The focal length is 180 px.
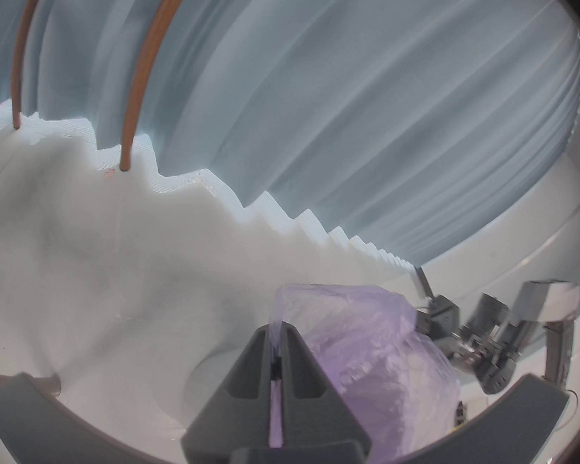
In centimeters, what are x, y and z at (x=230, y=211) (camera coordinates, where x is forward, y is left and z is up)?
(46.5, 15.6, 5.5)

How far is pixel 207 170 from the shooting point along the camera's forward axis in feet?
1.393

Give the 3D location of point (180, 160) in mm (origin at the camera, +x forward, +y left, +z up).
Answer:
(355, 246, 164)

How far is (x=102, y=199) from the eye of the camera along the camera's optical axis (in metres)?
0.239

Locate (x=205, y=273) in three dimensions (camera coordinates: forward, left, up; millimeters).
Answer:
(335, 167, -83)

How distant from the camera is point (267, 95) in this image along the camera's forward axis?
30.2cm

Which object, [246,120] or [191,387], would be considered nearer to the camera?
[191,387]

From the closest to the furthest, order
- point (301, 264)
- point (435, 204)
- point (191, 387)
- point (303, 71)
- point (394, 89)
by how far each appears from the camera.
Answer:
point (191, 387) < point (303, 71) < point (394, 89) < point (301, 264) < point (435, 204)

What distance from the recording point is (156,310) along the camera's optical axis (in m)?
0.233

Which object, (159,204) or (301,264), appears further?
(301,264)

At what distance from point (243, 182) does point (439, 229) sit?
1349mm

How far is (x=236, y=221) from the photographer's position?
0.465 metres

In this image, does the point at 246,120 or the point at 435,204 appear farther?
the point at 435,204

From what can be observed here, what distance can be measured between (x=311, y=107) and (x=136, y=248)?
1.328 feet

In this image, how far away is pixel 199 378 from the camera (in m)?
0.215

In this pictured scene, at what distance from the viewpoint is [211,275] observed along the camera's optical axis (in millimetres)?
344

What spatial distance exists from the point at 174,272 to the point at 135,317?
0.105 meters

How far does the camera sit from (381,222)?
84.0 centimetres

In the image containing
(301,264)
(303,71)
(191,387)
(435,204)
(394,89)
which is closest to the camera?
(191,387)

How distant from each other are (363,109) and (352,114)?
0.030 meters

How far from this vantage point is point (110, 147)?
0.846 feet

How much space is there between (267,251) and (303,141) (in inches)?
11.36

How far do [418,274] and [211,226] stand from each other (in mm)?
2298
